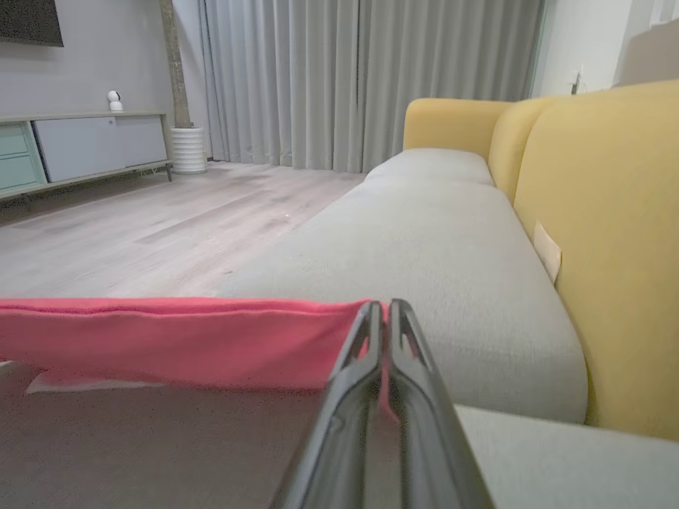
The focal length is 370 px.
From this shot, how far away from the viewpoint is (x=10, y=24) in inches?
84.23

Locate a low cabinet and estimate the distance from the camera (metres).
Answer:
[16, 153], 1.990 metres

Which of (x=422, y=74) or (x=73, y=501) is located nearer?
(x=73, y=501)

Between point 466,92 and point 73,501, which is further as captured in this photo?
point 466,92

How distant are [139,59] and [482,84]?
281.8cm

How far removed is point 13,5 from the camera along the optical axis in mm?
2136

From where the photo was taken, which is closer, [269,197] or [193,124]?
[269,197]

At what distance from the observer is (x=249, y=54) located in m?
3.719

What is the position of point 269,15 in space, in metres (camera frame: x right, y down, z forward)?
(-0.626, -2.169, 3.545)

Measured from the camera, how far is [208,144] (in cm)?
415.3

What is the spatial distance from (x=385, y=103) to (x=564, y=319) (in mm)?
3359

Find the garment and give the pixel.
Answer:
[165, 343]

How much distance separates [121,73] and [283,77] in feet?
4.424

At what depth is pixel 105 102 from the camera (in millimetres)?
2890

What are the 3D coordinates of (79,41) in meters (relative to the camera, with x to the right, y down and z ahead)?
(-1.707, -1.401, 2.636)

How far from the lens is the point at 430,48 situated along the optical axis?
3239 millimetres

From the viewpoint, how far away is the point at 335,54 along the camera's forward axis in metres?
3.495

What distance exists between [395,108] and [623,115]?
124.07 inches

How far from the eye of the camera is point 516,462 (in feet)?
0.798
